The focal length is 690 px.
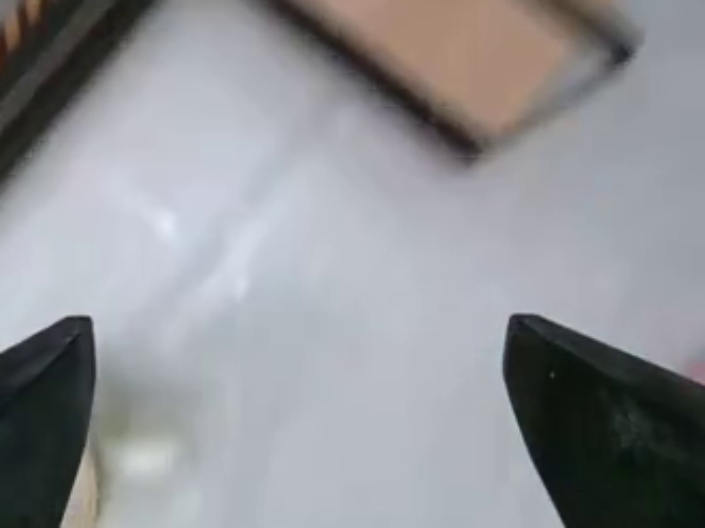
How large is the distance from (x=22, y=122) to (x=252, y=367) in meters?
0.192

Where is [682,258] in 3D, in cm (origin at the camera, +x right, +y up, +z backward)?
(18.5, 0.4, -42.6)

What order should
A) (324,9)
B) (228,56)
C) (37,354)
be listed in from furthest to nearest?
(228,56) > (324,9) > (37,354)

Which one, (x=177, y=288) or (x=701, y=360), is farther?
(x=701, y=360)

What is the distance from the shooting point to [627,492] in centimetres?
8.5

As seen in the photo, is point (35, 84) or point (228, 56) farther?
point (228, 56)

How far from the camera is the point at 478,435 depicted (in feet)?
1.331

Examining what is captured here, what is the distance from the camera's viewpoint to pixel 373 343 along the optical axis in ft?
1.315

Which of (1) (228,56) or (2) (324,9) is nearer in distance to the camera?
(2) (324,9)

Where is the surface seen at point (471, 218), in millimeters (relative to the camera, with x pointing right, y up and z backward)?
(66, 27, -411)

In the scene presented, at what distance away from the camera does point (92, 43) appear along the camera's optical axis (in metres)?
0.373

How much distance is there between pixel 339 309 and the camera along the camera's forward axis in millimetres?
399

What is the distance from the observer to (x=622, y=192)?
423 mm

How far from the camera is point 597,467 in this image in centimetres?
9.0

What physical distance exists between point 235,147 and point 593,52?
0.715ft

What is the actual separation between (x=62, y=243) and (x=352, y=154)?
176mm

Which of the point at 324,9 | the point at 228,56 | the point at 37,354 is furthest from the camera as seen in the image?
the point at 228,56

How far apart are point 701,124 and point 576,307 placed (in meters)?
0.131

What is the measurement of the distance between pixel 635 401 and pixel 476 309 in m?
0.330

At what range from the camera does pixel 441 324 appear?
406 millimetres

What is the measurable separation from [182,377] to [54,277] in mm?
94

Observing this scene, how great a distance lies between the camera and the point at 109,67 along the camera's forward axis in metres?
0.387

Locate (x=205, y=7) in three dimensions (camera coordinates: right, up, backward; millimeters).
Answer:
(-87, 153, -396)
